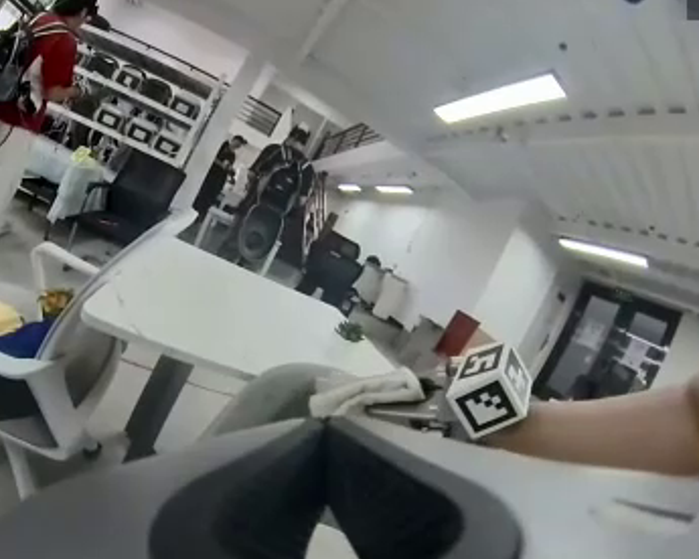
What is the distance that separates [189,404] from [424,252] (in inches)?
160.97

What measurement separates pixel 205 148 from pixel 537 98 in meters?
3.135

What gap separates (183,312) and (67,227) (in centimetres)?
276.9

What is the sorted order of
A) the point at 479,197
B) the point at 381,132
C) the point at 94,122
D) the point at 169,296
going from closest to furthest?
the point at 169,296 < the point at 94,122 < the point at 381,132 < the point at 479,197

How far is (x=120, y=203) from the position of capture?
1.885 m

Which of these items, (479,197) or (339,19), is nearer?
(339,19)

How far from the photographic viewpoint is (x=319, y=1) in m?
2.132

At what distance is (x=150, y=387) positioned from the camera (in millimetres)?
831

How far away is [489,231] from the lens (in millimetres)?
3984

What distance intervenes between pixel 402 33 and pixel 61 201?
3.093 meters

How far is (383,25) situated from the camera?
2174 millimetres

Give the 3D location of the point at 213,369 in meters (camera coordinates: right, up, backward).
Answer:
(-0.185, -0.126, -0.387)

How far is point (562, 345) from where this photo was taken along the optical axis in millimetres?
4565

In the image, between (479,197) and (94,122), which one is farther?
(479,197)

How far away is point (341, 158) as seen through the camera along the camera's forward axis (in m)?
5.105

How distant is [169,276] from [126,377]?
0.967 metres

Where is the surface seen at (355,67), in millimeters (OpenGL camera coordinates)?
(110, 2338, -2969)

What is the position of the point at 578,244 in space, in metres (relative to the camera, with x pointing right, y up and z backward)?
(2.814, 0.414, -3.327)

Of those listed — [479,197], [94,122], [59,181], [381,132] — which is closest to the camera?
[59,181]

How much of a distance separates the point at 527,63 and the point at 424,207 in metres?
3.193

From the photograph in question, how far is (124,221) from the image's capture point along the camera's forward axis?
6.129 ft

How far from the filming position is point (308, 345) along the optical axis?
64.4cm
